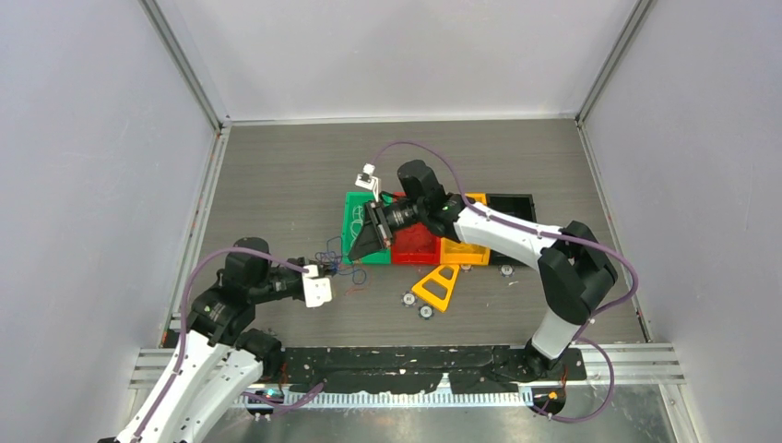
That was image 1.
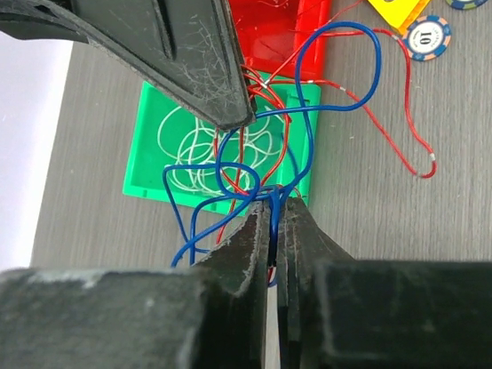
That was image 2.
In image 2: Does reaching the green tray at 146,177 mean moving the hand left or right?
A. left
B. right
A
